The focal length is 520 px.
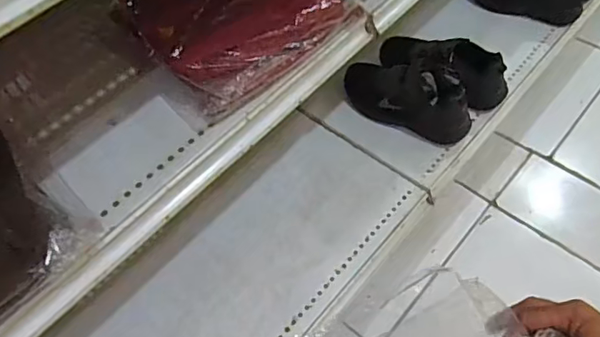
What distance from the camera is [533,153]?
0.969m

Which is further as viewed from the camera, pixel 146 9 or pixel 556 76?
pixel 556 76

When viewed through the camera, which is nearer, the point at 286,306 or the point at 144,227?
the point at 144,227

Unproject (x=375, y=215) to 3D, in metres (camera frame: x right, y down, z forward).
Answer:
(0.111, 0.069, 0.756)

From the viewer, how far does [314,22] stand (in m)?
0.508

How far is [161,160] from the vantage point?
0.504 metres

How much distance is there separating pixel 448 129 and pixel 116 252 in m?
0.522

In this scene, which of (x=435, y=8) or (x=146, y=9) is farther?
(x=435, y=8)

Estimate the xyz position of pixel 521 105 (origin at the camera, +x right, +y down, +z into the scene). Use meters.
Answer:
(0.453, -0.129, 1.032)

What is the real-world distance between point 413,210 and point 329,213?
12.5 cm

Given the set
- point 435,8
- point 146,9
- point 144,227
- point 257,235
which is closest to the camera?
point 144,227

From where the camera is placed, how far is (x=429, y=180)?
0.785m

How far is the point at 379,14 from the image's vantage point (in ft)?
1.987

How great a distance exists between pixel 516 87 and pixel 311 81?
455 millimetres

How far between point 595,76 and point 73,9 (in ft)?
3.189

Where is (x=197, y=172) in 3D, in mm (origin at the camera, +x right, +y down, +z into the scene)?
(-96, 4, 507)

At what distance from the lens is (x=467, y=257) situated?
0.855m

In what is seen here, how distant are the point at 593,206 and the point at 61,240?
2.688ft

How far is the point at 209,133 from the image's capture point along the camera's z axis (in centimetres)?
51.5

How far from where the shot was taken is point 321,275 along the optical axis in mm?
719

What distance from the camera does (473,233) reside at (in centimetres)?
88.3

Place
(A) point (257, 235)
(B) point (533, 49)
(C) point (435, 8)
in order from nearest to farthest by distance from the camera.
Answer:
(A) point (257, 235) < (B) point (533, 49) < (C) point (435, 8)

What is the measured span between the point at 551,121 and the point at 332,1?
695mm
